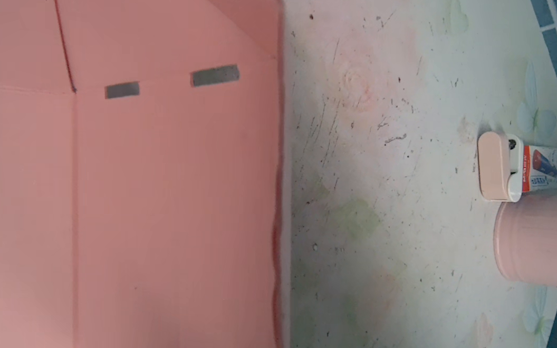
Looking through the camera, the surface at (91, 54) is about 146 mm away.
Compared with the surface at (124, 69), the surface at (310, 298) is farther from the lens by 99 mm.
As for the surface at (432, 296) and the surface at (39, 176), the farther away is the surface at (432, 296).
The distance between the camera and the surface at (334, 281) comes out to 251 mm.
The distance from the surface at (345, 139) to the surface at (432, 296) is 165 mm.
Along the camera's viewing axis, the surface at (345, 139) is 262 mm out.
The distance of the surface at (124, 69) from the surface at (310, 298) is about 174 mm.
